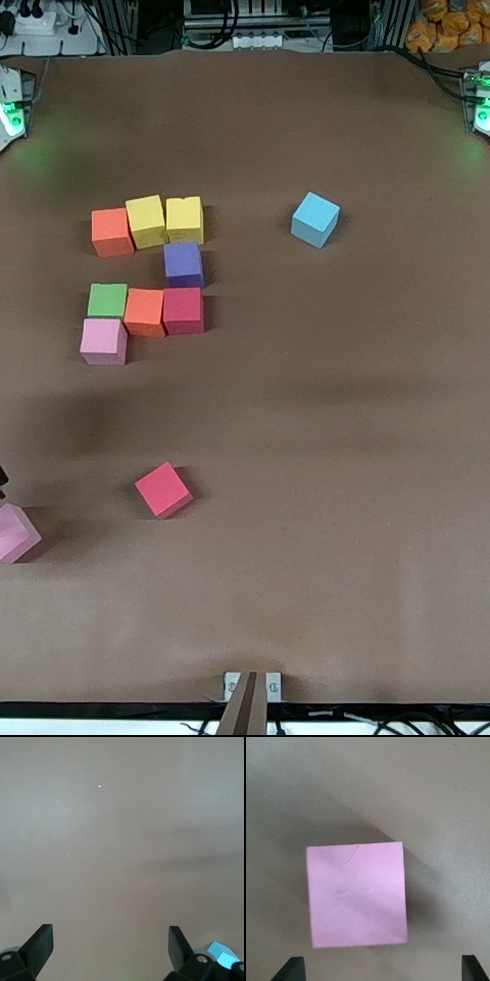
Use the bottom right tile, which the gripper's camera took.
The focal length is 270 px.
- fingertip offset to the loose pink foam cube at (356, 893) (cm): 1.7 left, then 3.9 up, then 1.0 forward
